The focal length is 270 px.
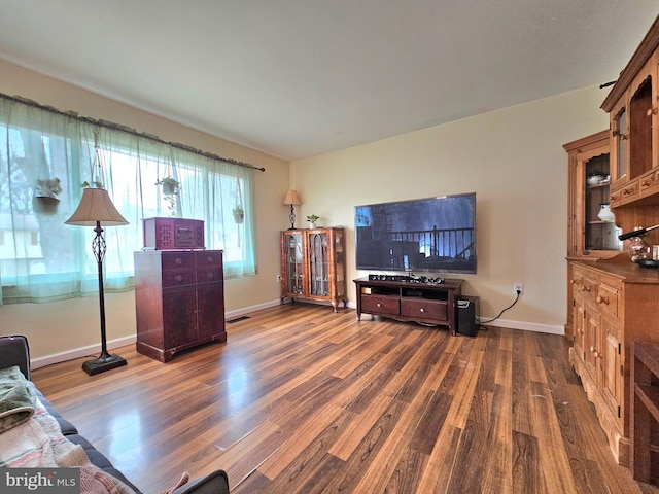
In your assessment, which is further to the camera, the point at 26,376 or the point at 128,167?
the point at 128,167

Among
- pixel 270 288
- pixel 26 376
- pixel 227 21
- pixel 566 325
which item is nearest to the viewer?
pixel 26 376

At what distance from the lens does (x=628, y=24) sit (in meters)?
1.82

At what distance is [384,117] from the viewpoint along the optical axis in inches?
125

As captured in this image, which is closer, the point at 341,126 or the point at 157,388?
the point at 157,388

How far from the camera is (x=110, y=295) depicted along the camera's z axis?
2.65 meters

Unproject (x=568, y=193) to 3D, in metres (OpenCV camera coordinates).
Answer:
(2.27, -0.50, 2.59)

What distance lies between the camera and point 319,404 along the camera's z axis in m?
1.68

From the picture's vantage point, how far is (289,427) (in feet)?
4.85

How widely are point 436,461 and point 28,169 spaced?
341 centimetres

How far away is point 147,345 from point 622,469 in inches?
126

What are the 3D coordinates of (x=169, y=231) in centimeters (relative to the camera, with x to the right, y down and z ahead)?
(-150, -15, 257)

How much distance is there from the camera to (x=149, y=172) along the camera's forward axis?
114 inches

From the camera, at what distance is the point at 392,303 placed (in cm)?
324

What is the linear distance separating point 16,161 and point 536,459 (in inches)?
151

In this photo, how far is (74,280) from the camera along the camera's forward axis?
2.40 meters

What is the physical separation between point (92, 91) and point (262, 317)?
2.95m

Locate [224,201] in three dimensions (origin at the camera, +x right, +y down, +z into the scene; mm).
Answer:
(-1397, -613, 3654)

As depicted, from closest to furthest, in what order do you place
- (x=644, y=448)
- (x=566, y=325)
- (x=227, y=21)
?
(x=644, y=448) < (x=227, y=21) < (x=566, y=325)

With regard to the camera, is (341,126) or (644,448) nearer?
(644,448)

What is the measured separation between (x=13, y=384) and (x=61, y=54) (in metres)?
2.35

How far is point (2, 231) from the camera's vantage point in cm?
206

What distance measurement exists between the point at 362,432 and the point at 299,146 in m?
3.66
